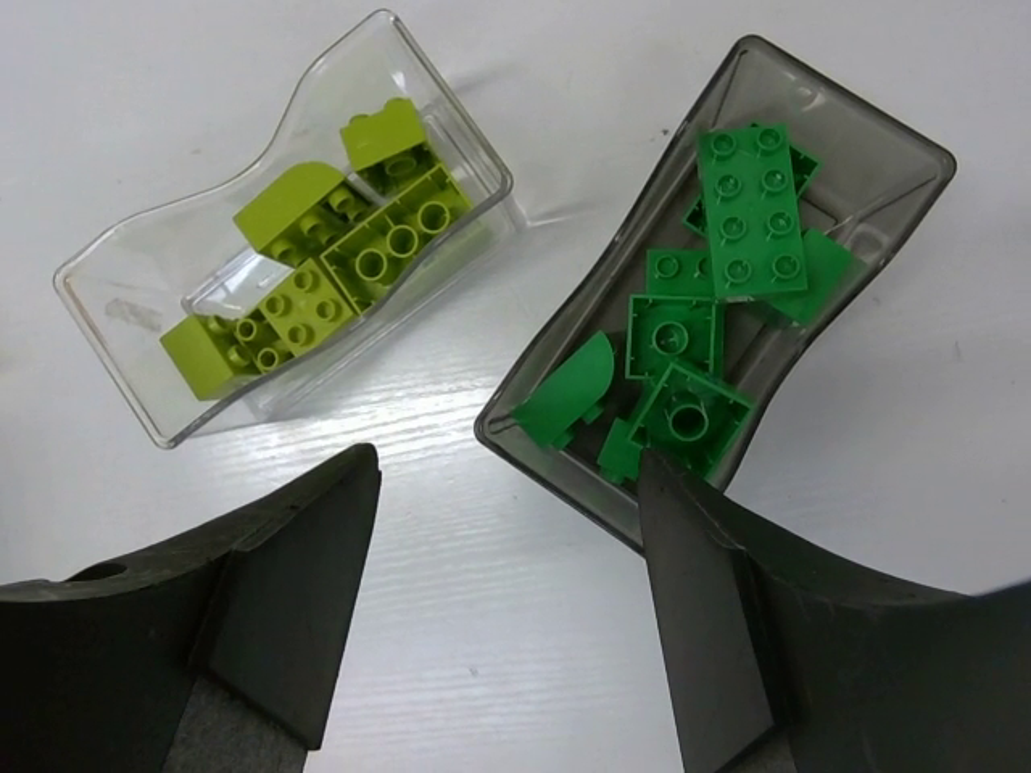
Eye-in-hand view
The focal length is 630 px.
Toward the dark grey container @ column 881, row 176, does the green lego @ column 567, row 398 need to move up or down in the image? Answer: up
Direction check: does moving the green lego @ column 567, row 398 to the dark grey container @ column 881, row 176 mean going left or right in the image? Answer: right
Please state whether the dark grey container @ column 881, row 176 is down or up from the green brick @ column 688, row 414 in the image frame. Answer: up
Is the green brick @ column 688, row 414 to the right of the dark grey container @ column 881, row 176 or to the left of it, in the image? Answer: left
Considering the gripper fingers open to 0.05 meters, is the green lego @ column 567, row 398 narrow enough to fit between them? Answer: yes
